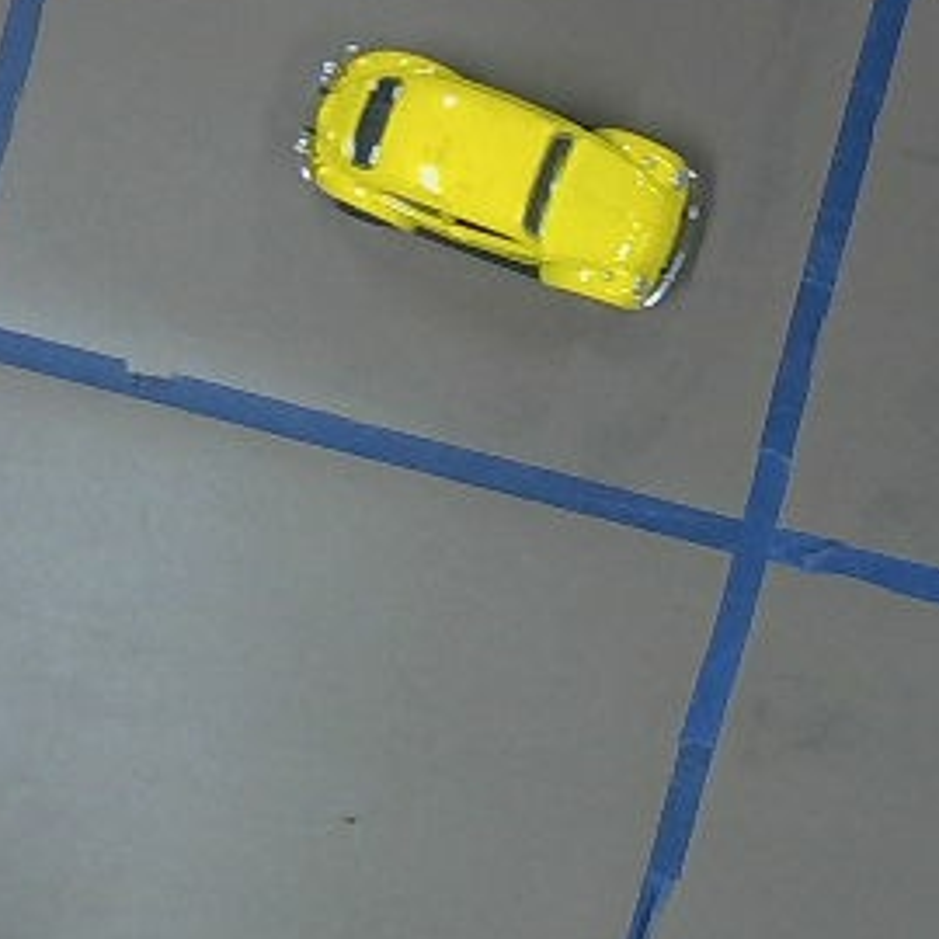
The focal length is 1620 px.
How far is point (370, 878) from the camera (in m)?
0.480
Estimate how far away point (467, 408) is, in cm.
47.8
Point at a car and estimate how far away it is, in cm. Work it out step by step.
Position in the image: (419, 151)
Endpoints: (316, 110), (692, 245)
Size in the image = sqrt((692 - 316)^2 + (245 - 110)^2) = 400 px
Physical size ≈ 11.4 cm
Depth = focal length * physical size / size in the image = 1620 * 11.4 / 400 = 46.2 cm
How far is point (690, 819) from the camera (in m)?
0.478
